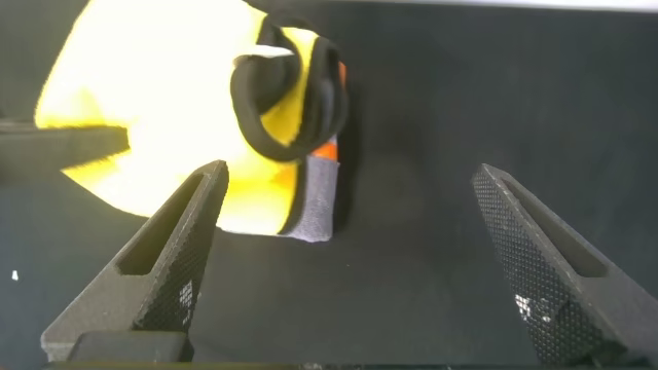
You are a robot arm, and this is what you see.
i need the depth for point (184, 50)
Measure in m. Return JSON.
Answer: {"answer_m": 0.169}
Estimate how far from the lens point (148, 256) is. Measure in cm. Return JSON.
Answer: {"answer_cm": 8.6}
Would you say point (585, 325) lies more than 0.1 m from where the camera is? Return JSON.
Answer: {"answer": false}
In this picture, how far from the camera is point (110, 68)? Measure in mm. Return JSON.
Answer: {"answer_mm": 172}
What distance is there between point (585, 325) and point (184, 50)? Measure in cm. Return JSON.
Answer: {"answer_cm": 19.0}
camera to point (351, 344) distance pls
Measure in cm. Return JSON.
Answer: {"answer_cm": 36.0}
